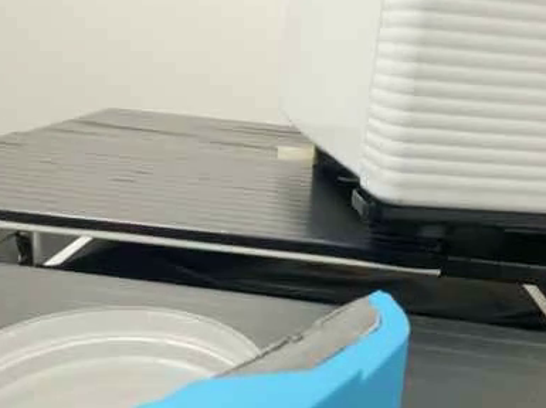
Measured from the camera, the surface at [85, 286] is 29.6 cm away.
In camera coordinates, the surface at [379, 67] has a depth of 31.0 cm.
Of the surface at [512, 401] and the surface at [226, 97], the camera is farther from the surface at [226, 97].
